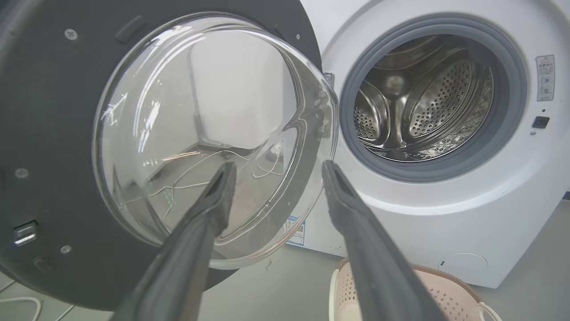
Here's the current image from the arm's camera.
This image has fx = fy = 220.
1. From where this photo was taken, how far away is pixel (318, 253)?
70.4cm
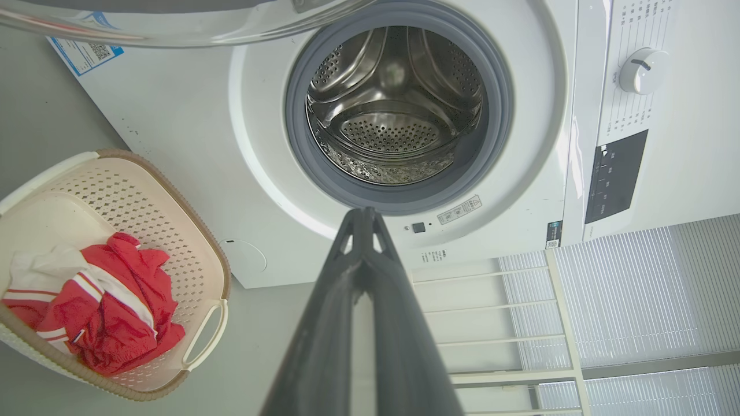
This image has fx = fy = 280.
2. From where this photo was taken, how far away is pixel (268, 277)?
67.1cm
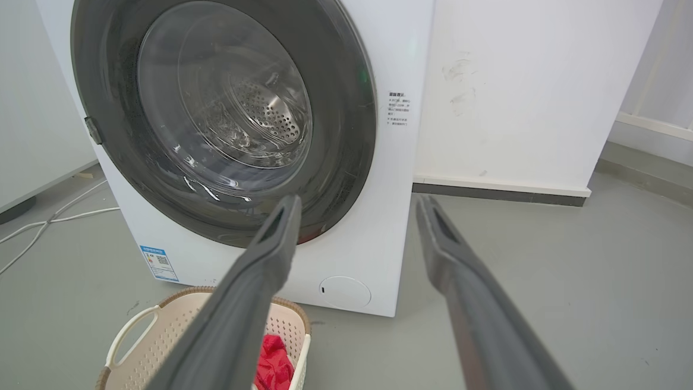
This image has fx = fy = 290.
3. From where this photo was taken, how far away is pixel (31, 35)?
95.0cm
